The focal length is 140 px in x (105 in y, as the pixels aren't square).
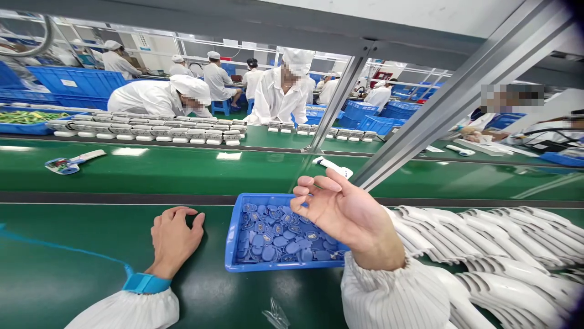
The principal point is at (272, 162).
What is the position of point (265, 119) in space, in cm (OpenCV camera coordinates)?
(-5.4, -45.6, 114.8)

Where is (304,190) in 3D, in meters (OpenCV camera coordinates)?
(0.044, 0.051, 0.194)

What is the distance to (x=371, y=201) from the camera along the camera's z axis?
0.168 metres

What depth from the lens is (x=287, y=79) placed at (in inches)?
37.37

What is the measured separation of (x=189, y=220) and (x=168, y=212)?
53 millimetres

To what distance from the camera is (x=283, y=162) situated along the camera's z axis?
1.711 meters

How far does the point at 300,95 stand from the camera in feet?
3.572

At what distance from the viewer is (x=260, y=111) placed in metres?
1.093

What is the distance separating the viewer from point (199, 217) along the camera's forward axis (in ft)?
1.094

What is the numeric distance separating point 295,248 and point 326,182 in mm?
233

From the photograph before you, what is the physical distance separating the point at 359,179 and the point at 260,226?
0.915 feet

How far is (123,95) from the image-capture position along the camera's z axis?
0.975m

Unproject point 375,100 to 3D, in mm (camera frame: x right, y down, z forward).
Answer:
(2325, -1863, 3195)

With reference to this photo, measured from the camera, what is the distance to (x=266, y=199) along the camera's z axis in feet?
1.271

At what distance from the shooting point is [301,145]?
0.960m
